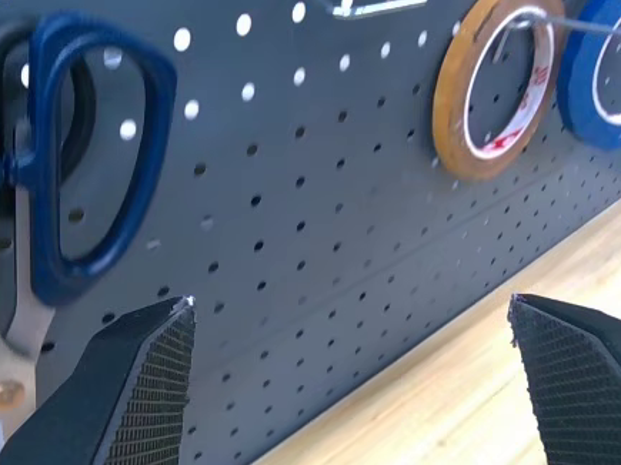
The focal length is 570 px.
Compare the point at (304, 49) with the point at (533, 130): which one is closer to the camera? The point at (304, 49)
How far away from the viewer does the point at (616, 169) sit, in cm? 52.2cm
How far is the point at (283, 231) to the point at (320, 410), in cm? 15.5cm
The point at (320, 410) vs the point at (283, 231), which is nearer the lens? The point at (283, 231)
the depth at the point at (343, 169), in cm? 26.5cm
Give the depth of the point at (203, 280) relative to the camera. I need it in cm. 23.9cm
